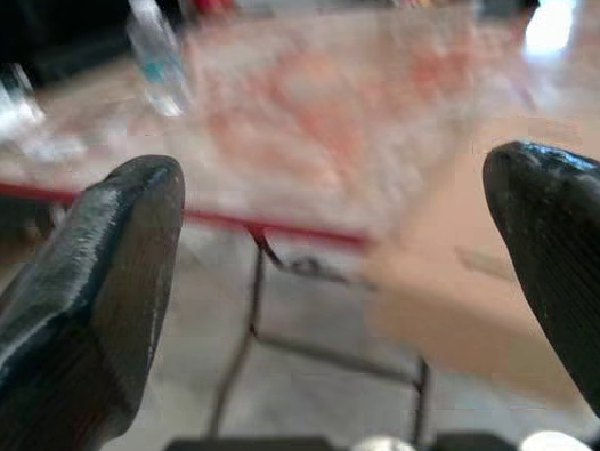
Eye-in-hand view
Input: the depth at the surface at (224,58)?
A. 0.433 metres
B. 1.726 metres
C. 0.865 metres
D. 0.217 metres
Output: C
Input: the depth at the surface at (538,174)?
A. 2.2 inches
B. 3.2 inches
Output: B
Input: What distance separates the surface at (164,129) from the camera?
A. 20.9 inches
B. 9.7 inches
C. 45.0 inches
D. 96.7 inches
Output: A
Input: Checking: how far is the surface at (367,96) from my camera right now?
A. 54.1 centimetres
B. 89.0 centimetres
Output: A
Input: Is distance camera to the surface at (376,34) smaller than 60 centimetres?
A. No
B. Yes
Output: A
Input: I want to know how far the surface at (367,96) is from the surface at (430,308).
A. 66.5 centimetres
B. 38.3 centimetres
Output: B
